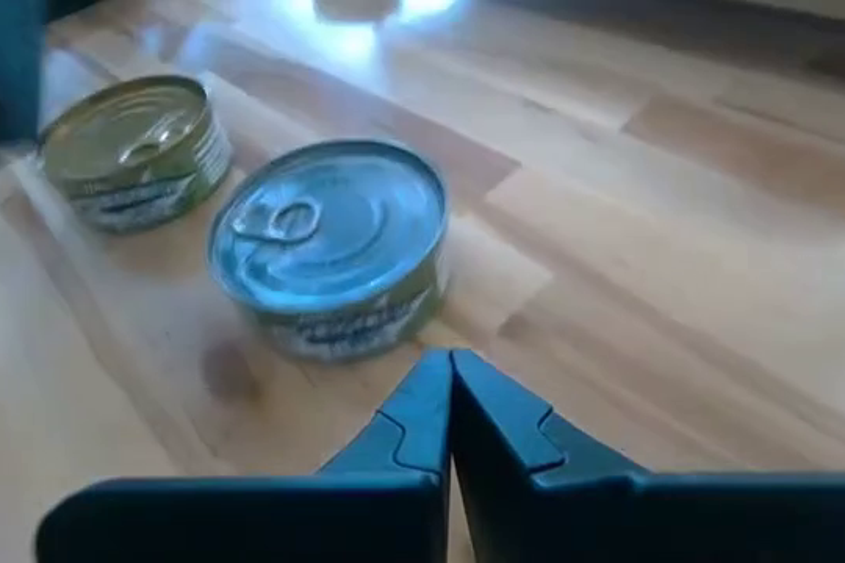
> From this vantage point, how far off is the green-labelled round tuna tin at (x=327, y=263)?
163 millimetres
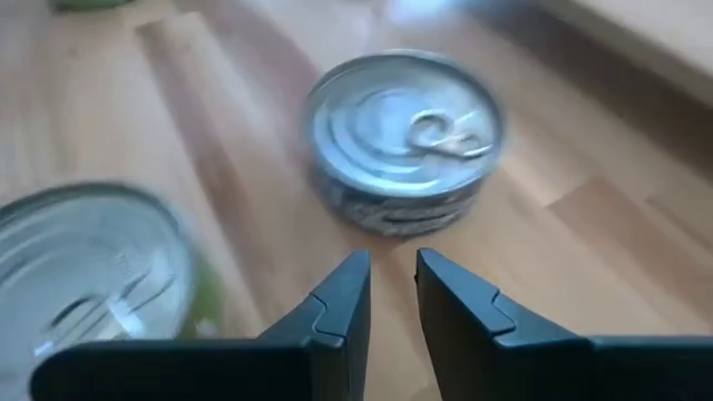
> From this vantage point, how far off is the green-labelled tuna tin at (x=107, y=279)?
112 millimetres
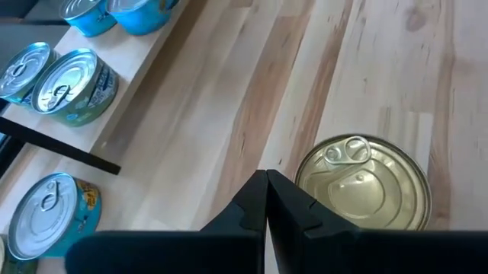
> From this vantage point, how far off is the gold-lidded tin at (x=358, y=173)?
192 millimetres
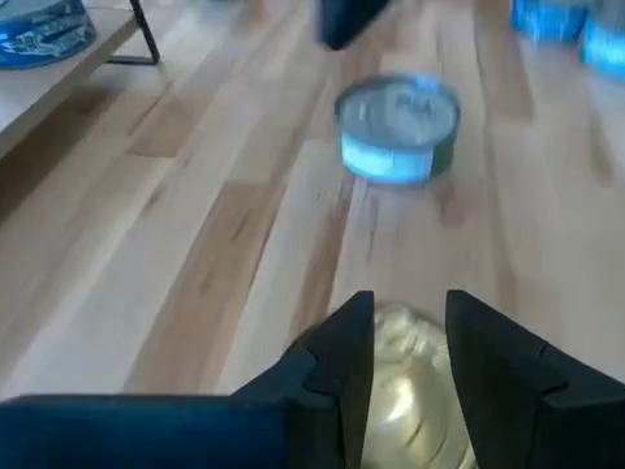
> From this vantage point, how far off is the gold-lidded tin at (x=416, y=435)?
180 millimetres
